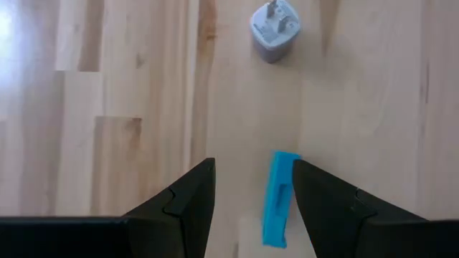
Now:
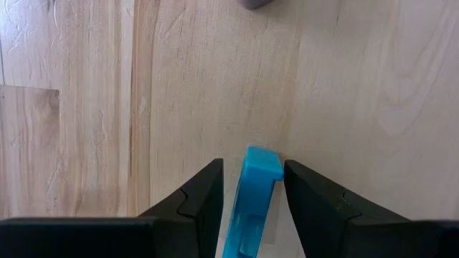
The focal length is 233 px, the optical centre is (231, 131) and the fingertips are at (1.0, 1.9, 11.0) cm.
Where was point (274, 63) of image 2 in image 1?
[286, 95]
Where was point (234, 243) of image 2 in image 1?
[273, 200]
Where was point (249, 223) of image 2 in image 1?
[280, 190]
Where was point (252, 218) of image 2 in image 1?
[282, 187]
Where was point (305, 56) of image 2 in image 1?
[306, 90]
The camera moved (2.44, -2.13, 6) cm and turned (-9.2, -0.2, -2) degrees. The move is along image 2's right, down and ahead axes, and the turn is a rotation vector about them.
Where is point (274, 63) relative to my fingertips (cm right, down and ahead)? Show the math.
In image 1: (286, 95)
Lens distortion: small
With the camera's turn undone = (286, 95) rotated by (9.2, 0.2, 2) degrees = (291, 57)
Shift in x = 291 − 274 = 17 px
Pixels from centre = 291 − 231 = 60 px
Depth = (focal length × move right − pixels from centre × move ahead) / shift = (233 × 2.44 − 60 × 6) / 17 = (568.52 − 360) / 17 = 208.52 / 17 = 12.3 cm
Right of the camera = (x − centre x) × depth / focal length = (274 − 231) × 12.3 / 233 = 2.3 cm
Down from the camera = (y − centre y) × depth / focal length = (63 − 131) × 12.3 / 233 = -3.6 cm
Offset = (right, down, depth) − fingertips = (2.3, -3.6, 12.3) − (1.0, 1.9, 11.0) = (1.3, -5.5, 1.3) cm
Between the fingers? no
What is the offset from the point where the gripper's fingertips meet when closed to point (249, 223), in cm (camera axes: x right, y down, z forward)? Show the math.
In image 1: (280, 190)
Lens distortion: small
With the camera's turn undone = (280, 190) rotated by (9.2, 0.2, 2) degrees = (278, 153)
Shift in y = 153 − 223 = -70 px
Pixels from centre = 153 − 131 = 22 px
Depth = (focal length × move down − pixels from centre × move ahead) / shift = (233 × (-2.13) − 22 × 6) / (-70) = (-496.29 − 132) / (-70) = -628.29 / (-70) = 9.0 cm
Right of the camera = (x − centre x) × depth / focal length = (249 − 231) × 9.0 / 233 = 0.7 cm
Down from the camera = (y − centre y) × depth / focal length = (223 − 131) × 9.0 / 233 = 3.6 cm
Offset = (right, down, depth) − fingertips = (0.7, 3.6, 9.0) − (1.0, 1.9, 11.0) = (-0.3, 1.7, -2.0) cm
Between the fingers? yes
